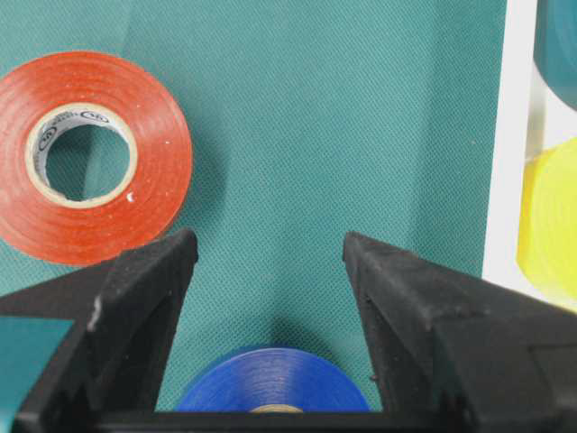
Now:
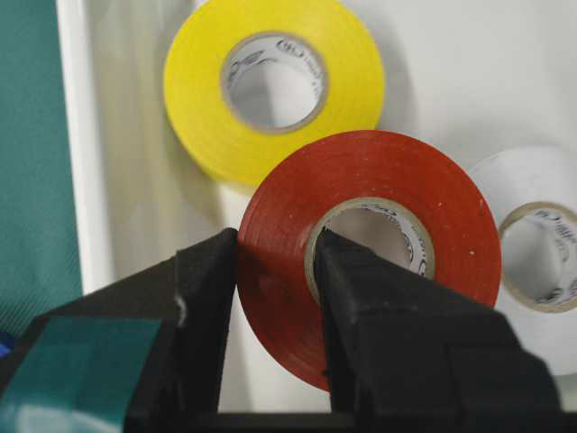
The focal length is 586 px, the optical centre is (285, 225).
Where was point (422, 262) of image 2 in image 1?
out of view
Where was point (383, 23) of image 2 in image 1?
out of view
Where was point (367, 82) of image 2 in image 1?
out of view
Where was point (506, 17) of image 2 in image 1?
out of view
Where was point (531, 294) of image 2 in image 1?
out of view
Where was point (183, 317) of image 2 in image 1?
on the gripper
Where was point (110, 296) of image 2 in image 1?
on the gripper
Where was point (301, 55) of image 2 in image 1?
out of view
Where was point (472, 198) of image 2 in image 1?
out of view
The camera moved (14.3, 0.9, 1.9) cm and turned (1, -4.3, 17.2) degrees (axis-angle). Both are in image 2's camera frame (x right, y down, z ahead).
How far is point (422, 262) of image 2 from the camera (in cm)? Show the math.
Same point in image 1: out of view, so can't triangulate
Depth by eye ≈ 14.8 cm
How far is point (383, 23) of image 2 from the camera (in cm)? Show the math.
Same point in image 1: out of view, so can't triangulate
Depth by eye ≈ 22.5 cm
